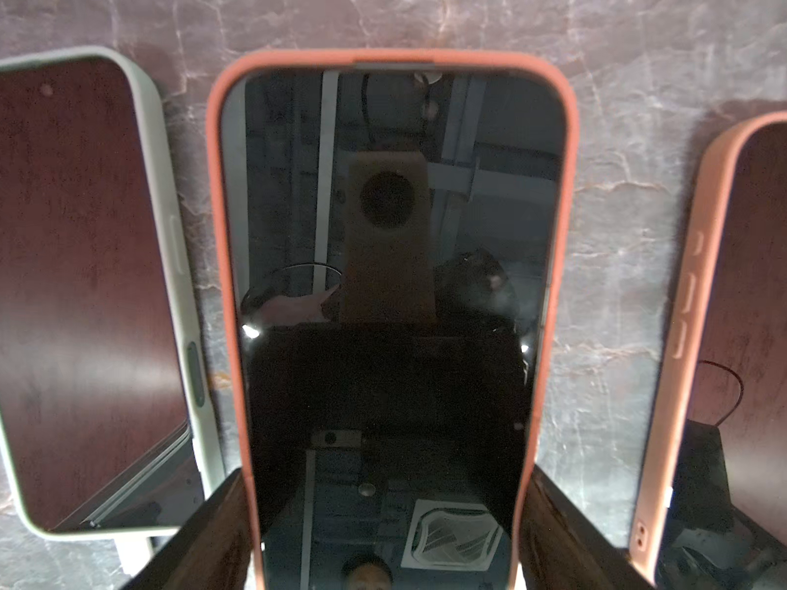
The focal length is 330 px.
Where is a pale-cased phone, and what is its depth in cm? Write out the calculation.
Location: (59, 286)
Endpoints: (29, 56), (120, 557)
Apparent size = sqrt((120 - 29)^2 + (557 - 56)^2) = 509 px
True size ≈ 16.6 cm
Distance from the camera = focal length * true size / apparent size = 330 * 16.6 / 509 = 10.8 cm
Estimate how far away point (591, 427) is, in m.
0.116
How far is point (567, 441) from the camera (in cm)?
11.7
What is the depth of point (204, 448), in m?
0.114
